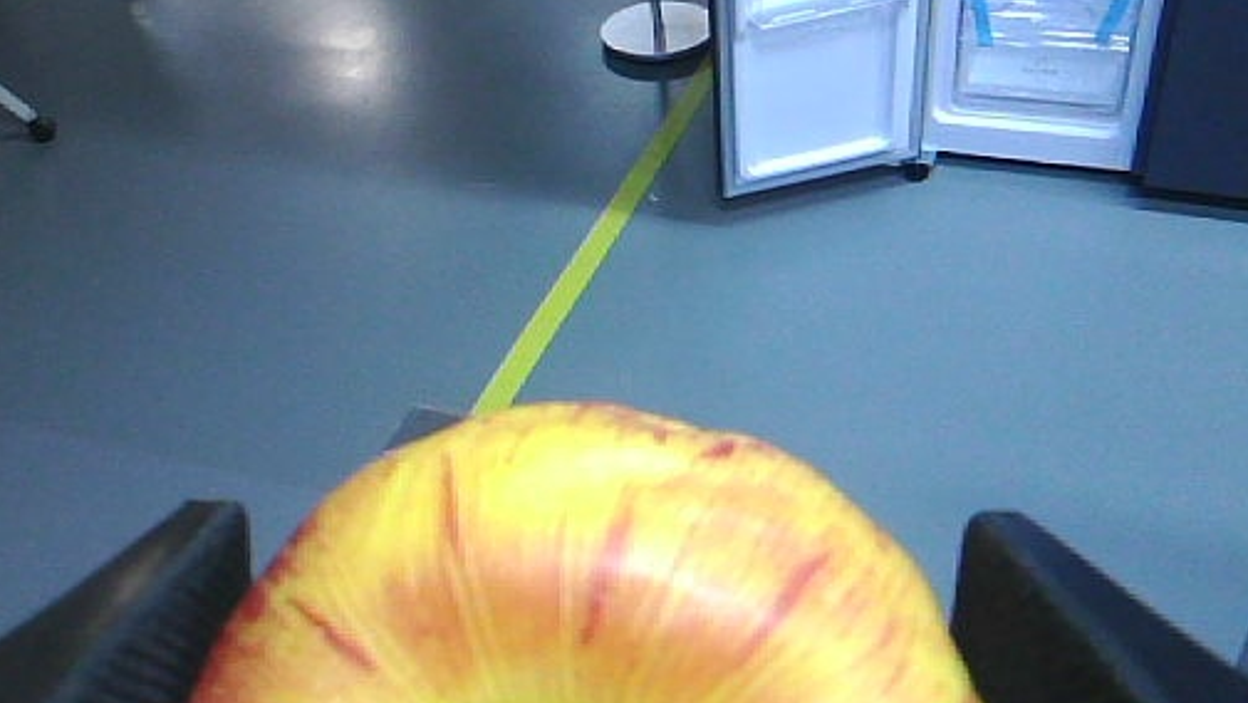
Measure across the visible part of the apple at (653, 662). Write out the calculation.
Physical span ≈ 5.8 cm
Edges: (209, 662), (959, 662)
Span in pixels = 959 − 209 = 750 px
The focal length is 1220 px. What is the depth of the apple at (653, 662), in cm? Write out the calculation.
Distance = focal length × physical span / span in pixels = 1220 × 5.8 / 750 = 9.4 cm
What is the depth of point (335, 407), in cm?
195.1
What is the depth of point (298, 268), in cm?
226.3
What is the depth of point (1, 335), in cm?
219.3
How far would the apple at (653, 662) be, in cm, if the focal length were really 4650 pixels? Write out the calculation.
Distance = focal length × physical span / span in pixels = 4650 × 5.8 / 750 = 36.0 cm
